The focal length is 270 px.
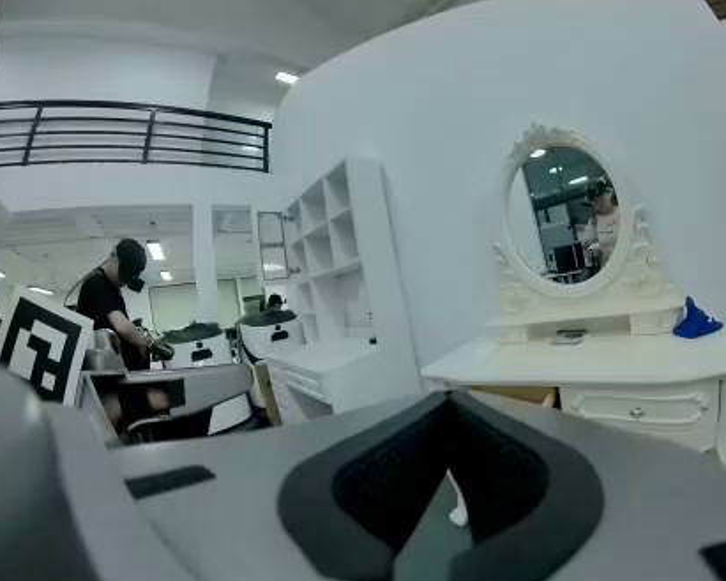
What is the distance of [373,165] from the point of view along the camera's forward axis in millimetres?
1609

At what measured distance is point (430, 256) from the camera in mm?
1411

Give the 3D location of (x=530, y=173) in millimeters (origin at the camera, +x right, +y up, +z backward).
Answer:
(664, 477, -872)

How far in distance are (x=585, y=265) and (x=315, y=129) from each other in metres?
2.525

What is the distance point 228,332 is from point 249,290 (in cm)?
172.4

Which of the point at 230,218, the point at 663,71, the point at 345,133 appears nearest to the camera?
the point at 663,71

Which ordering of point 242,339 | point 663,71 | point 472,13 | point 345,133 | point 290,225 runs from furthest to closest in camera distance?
point 242,339 → point 290,225 → point 345,133 → point 472,13 → point 663,71

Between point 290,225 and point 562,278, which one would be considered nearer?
point 562,278

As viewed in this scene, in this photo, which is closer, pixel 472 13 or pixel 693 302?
pixel 693 302

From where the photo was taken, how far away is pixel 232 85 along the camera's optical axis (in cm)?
421.7

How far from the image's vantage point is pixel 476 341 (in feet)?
3.653

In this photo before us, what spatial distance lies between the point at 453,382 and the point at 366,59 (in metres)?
2.284

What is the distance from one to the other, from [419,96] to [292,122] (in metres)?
2.036

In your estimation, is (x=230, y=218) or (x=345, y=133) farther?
(x=230, y=218)

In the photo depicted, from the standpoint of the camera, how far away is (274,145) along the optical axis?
3288mm

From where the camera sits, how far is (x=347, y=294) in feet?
6.905

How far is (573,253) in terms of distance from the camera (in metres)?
0.797

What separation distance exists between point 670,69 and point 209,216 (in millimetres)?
3927

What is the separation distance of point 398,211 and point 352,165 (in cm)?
39.3

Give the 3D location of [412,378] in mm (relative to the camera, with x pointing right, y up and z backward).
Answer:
(282, -543, -1600)

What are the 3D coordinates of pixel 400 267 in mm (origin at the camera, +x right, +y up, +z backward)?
(221, 138, -1621)

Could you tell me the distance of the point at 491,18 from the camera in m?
0.846

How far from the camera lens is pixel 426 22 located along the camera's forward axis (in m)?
1.182
